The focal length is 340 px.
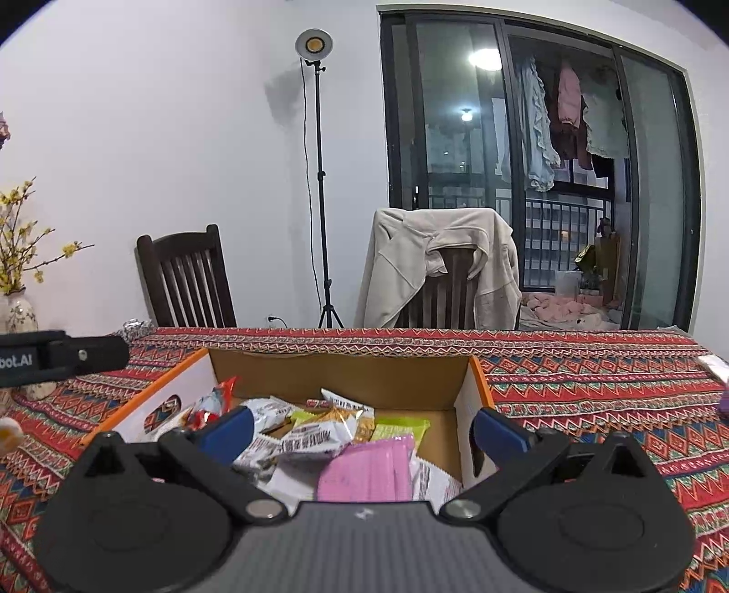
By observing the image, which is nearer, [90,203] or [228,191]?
[90,203]

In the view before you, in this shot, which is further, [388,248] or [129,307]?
[388,248]

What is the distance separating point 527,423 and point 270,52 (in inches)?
82.06

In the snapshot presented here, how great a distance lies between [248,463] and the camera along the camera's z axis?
0.23 meters

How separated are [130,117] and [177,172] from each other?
0.918 feet

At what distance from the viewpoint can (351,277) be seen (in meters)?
1.84

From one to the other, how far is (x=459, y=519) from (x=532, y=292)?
392.5 centimetres

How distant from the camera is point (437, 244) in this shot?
3.587 ft

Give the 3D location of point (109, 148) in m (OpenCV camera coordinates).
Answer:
(-0.676, -0.479, 0.604)

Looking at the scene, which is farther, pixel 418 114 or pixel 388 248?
pixel 418 114

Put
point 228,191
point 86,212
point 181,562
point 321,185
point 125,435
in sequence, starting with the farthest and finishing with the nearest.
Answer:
point 321,185 > point 228,191 > point 86,212 > point 125,435 > point 181,562

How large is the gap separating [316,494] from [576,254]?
4.08 meters

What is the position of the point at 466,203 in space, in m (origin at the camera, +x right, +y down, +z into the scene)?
(0.603, -0.751, 1.863)

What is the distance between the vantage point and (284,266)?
1.84 metres

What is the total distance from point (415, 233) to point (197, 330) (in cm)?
75.7

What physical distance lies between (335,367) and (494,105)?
80.70 inches

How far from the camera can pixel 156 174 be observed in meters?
0.81

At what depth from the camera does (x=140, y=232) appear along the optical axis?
2.576 feet

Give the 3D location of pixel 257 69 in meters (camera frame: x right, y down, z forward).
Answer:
(-0.550, -1.325, 1.286)

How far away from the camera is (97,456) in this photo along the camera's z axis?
63mm

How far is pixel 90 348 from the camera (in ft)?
0.42

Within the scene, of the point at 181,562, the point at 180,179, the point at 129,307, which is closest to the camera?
the point at 181,562

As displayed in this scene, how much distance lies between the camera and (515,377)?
44.1cm
